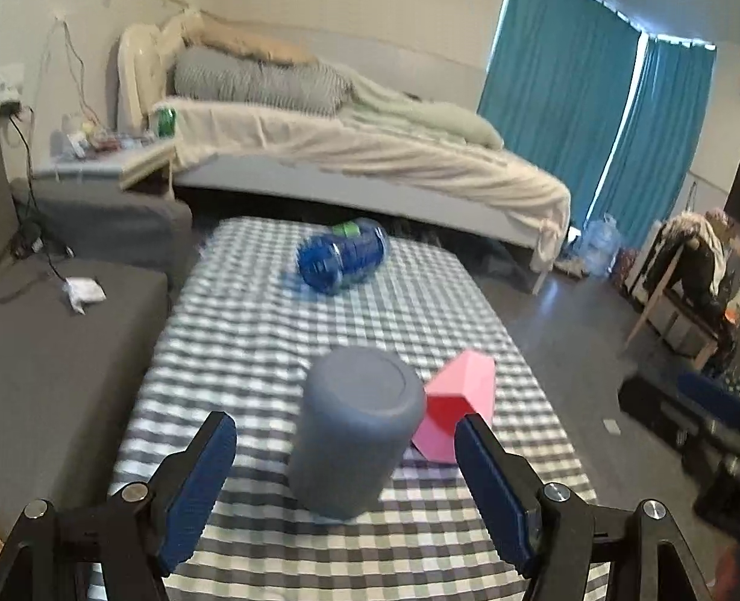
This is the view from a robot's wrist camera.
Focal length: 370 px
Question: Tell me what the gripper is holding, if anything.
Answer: Nothing, its jaws are open

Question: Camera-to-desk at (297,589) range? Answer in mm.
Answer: 161 millimetres

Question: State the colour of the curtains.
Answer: Teal

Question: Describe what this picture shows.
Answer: An open gripper faces a grey cup-like object on a table with a checked cloth, with a pink object and a blue bottle nearby and a bed, sofa and curtains in the room behind.

